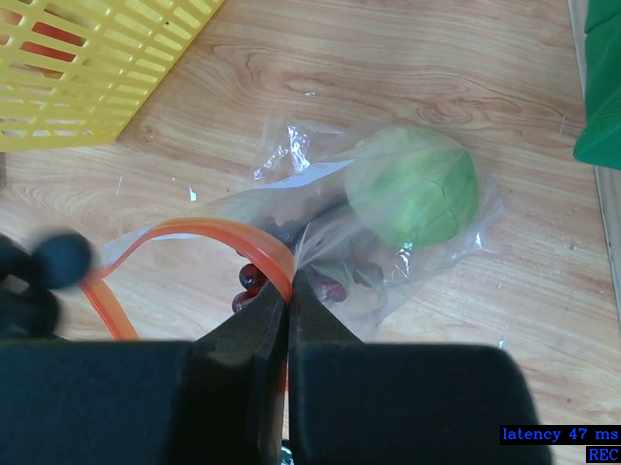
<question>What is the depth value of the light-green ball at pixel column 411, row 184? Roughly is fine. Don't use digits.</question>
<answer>twenty-seven centimetres</answer>
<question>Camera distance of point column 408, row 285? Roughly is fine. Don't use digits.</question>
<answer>thirty-five centimetres</answer>
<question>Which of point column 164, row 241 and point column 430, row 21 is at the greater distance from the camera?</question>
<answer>point column 164, row 241</answer>
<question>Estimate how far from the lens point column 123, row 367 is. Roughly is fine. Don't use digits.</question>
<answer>three centimetres</answer>
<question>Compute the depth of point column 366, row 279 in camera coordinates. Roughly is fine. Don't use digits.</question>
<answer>thirty-five centimetres</answer>
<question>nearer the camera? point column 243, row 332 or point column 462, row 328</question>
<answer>point column 243, row 332</answer>
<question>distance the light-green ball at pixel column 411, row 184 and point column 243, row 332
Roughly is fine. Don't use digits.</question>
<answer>twenty-one centimetres</answer>
